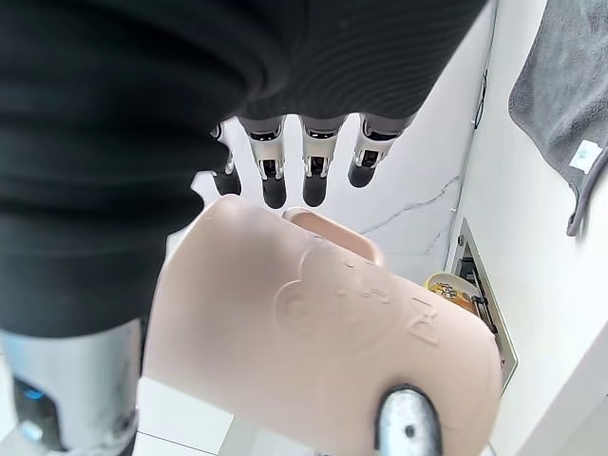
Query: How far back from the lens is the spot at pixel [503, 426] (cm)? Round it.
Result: 42
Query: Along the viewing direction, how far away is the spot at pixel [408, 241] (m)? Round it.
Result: 0.88
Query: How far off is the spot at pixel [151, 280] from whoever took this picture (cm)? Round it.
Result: 6
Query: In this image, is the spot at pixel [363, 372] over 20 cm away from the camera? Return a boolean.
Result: False
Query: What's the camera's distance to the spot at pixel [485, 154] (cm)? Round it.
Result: 59
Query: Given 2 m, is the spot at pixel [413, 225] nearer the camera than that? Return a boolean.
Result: True
